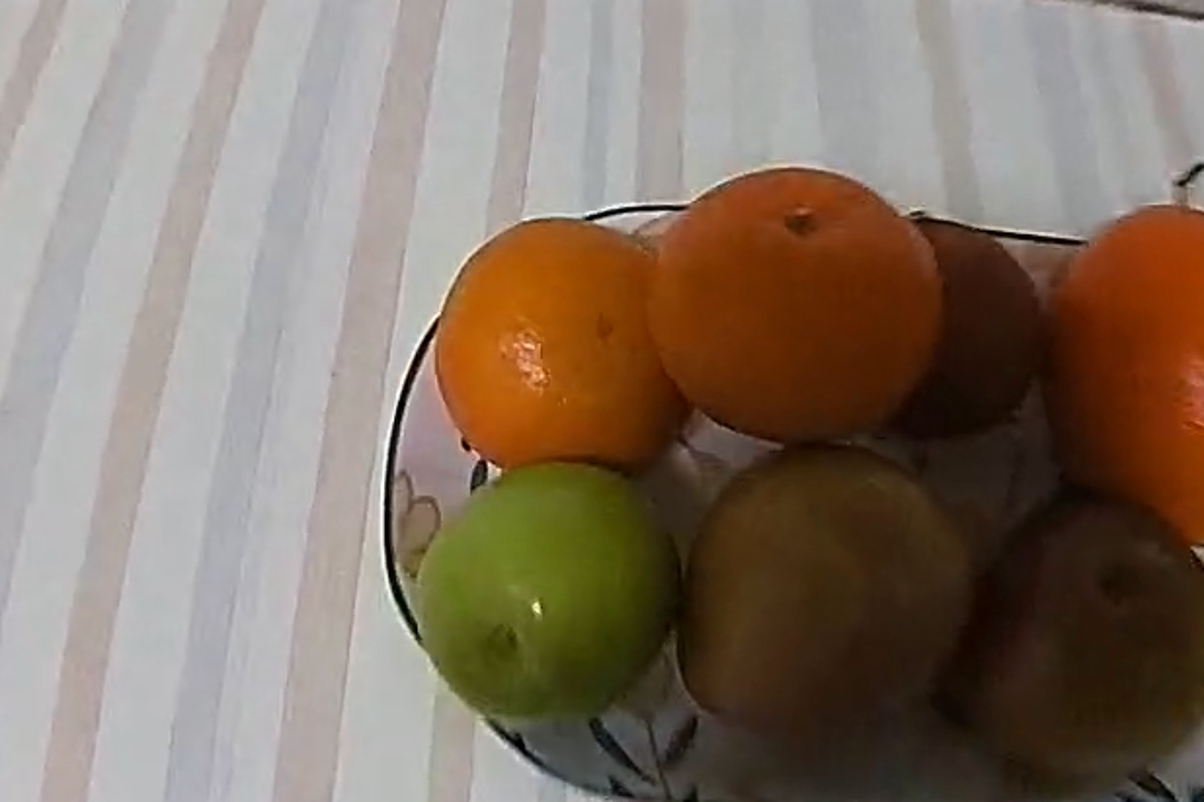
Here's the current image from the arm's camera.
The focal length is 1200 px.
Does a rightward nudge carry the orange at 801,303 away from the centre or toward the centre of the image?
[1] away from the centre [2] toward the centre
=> 1
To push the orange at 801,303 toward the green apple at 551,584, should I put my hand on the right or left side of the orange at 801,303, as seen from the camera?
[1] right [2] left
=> 1
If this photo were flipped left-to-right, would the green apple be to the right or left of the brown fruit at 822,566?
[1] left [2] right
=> 2
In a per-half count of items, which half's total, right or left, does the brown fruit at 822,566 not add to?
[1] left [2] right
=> 1
